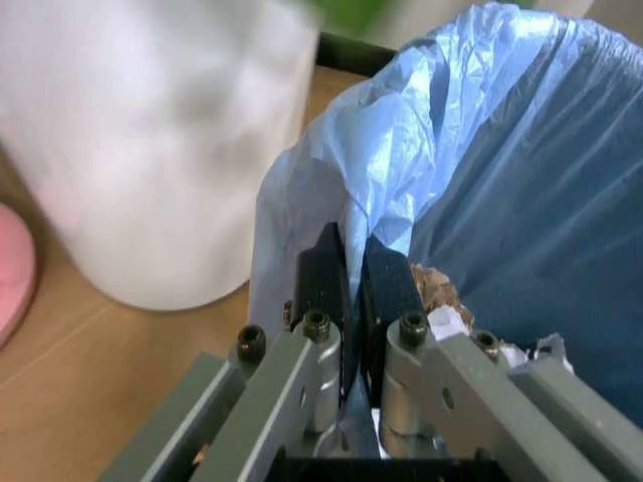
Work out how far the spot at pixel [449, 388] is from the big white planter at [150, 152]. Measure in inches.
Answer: 10.7 in
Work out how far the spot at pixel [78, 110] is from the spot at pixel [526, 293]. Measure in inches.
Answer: 13.8 in
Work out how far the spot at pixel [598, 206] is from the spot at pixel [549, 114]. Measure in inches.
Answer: 2.2 in
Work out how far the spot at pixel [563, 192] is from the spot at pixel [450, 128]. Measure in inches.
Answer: 3.9 in
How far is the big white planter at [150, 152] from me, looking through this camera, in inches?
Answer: 10.6 in
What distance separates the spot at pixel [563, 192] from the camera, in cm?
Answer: 19.3 cm
